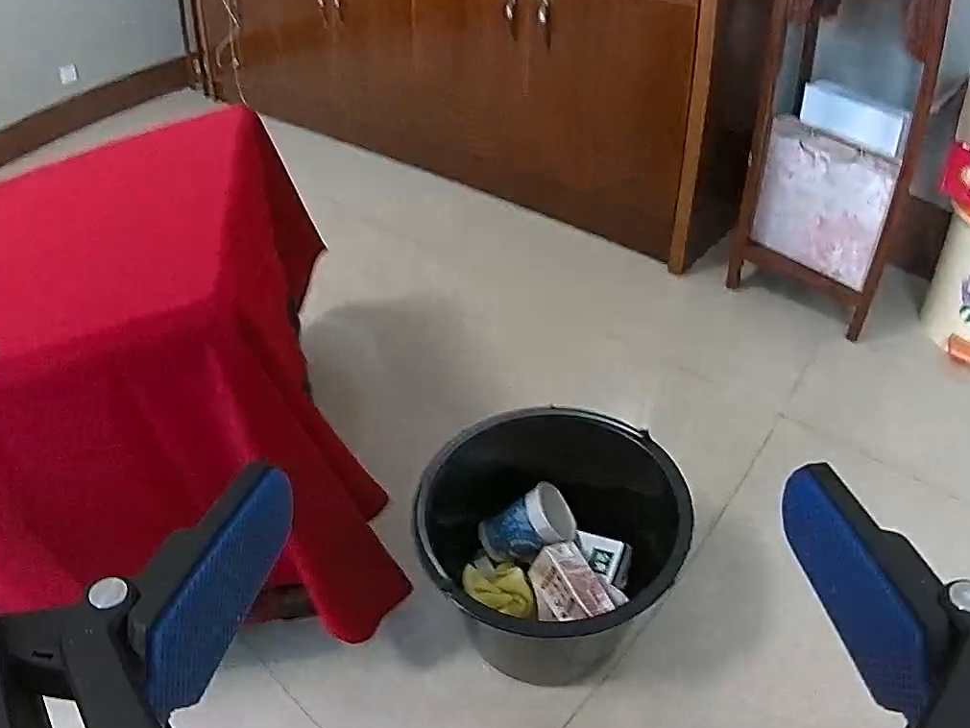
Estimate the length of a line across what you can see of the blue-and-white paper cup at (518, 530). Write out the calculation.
Physical size ≈ 9.9 cm
Edge pixels: (484, 548), (568, 506)
Size in pixels = sqrt((568 - 484)^2 + (548 - 506)^2) = 94 px
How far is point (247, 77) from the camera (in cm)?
203.0
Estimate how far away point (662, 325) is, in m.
1.08
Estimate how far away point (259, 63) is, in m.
1.93
